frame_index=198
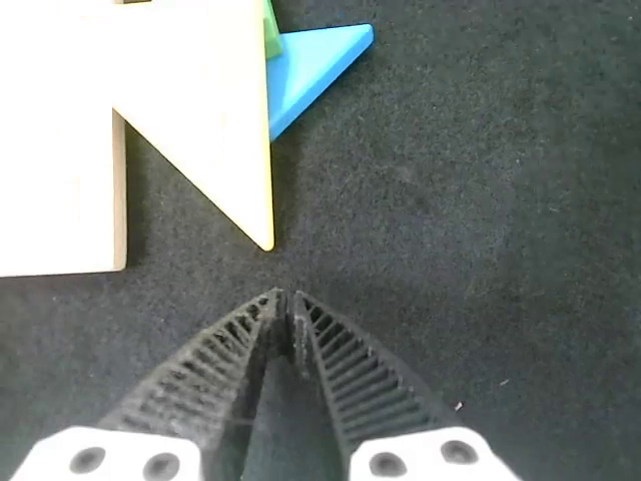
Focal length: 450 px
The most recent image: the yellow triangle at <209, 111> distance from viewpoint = 0.136 m
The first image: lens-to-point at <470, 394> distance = 0.138 m
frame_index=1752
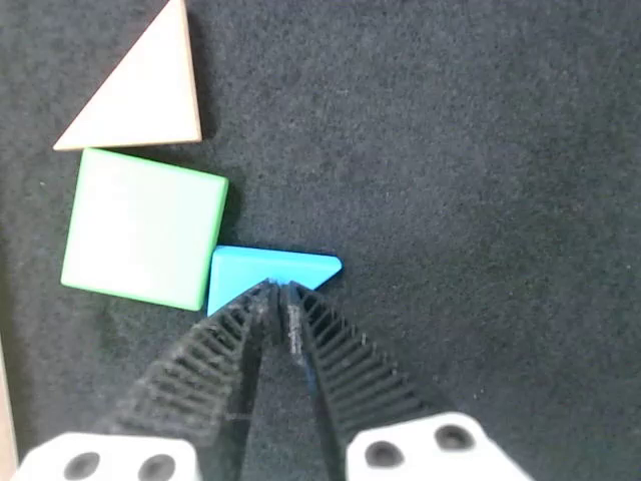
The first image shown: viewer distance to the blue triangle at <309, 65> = 0.138 m
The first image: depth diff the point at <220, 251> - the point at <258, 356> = 0.035 m
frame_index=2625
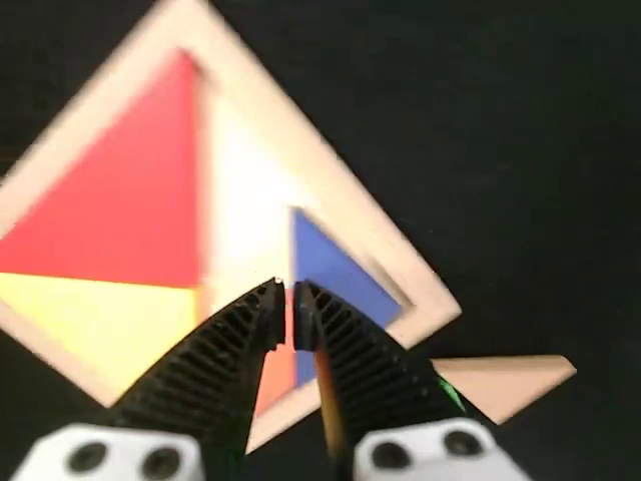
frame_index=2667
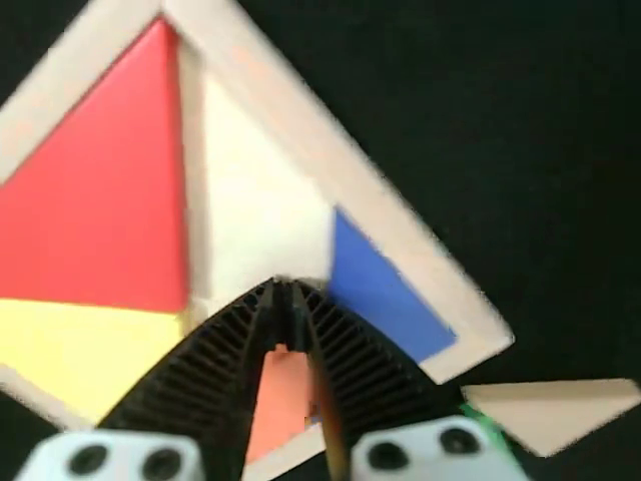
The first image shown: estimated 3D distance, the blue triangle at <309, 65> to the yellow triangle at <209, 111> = 0.033 m
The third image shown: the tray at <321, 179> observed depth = 0.137 m
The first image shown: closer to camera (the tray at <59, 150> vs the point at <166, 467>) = The point at <166, 467>
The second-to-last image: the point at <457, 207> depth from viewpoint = 0.142 m
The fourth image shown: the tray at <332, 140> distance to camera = 0.104 m
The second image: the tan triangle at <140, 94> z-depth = 0.117 m
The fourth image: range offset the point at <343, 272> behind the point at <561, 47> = 0.025 m
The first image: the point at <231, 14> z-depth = 0.136 m
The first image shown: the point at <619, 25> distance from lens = 0.150 m
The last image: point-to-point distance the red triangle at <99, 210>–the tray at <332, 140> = 0.060 m
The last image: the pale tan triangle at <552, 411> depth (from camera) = 0.132 m
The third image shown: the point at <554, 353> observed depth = 0.164 m
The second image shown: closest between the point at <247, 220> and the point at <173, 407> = The point at <173, 407>
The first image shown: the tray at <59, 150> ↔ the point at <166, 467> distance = 0.109 m
